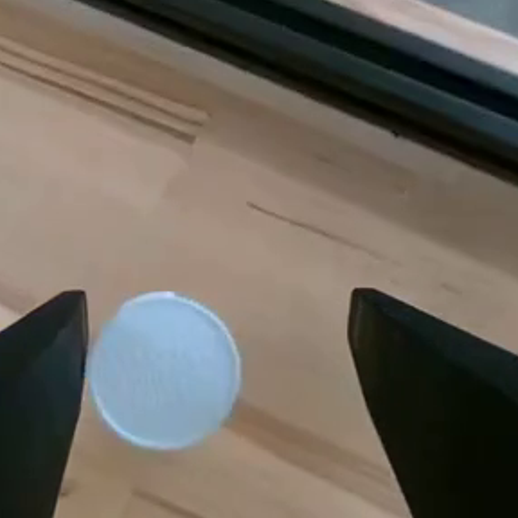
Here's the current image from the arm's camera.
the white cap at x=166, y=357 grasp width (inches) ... 1.0
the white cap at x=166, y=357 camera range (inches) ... 4.0
